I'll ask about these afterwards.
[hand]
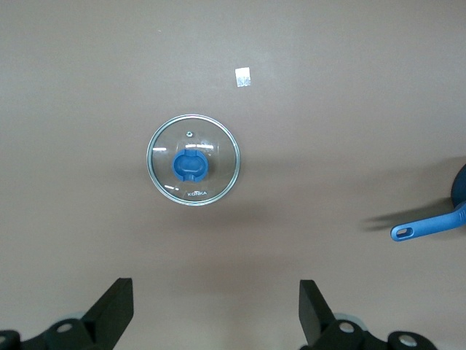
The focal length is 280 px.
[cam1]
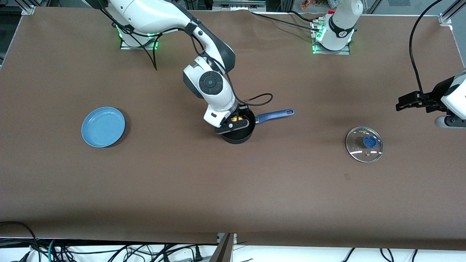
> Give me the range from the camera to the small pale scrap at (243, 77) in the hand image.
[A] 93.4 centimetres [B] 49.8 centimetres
B
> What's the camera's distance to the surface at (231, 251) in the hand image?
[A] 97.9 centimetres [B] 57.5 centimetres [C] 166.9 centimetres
B
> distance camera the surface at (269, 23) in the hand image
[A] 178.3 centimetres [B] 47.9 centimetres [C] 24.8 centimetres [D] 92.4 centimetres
B
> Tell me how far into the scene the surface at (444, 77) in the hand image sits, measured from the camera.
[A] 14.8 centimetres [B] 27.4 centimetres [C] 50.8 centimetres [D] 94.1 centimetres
C
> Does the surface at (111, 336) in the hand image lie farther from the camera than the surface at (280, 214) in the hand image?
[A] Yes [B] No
B
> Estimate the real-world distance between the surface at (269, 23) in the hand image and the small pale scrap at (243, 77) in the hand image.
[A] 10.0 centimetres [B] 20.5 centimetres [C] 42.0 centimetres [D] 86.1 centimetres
A
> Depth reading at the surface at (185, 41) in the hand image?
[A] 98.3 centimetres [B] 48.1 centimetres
B
